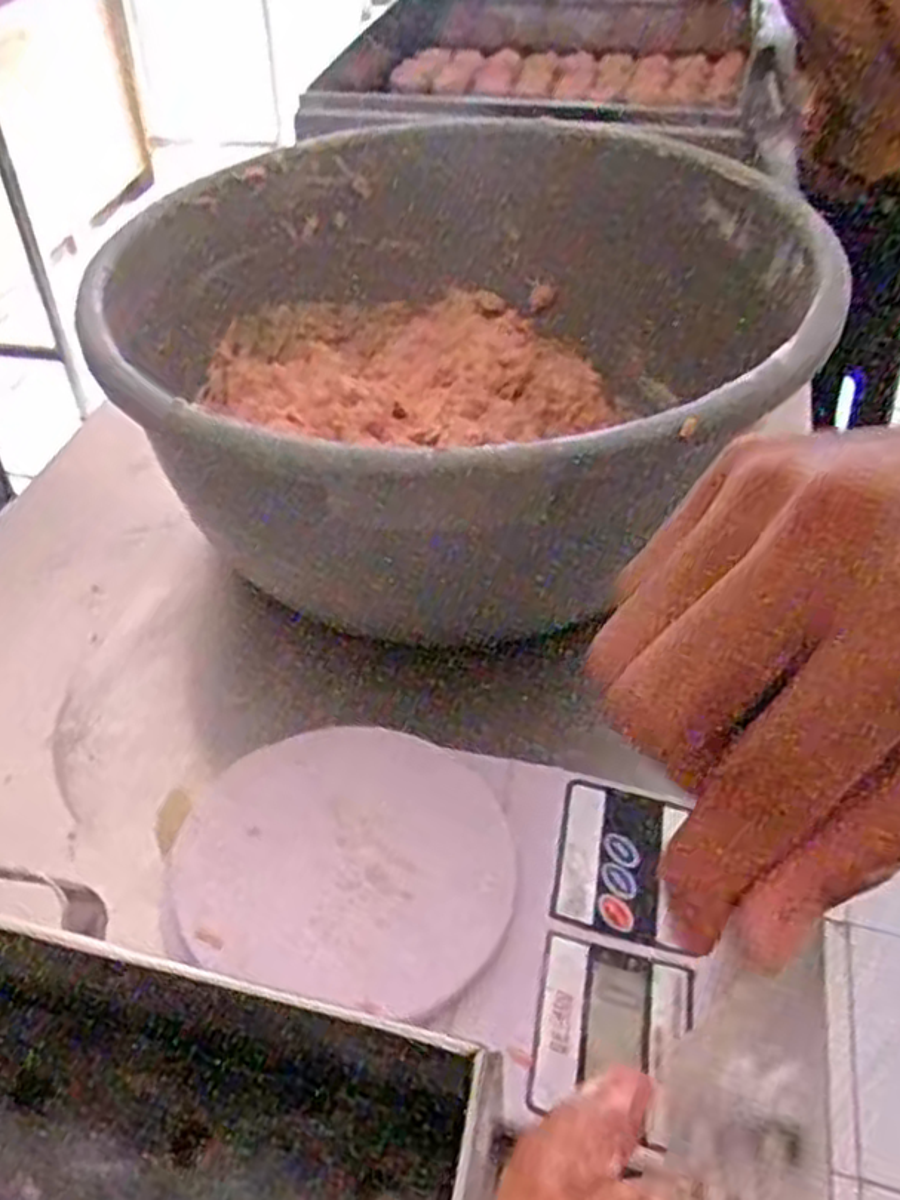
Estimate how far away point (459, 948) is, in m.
0.378
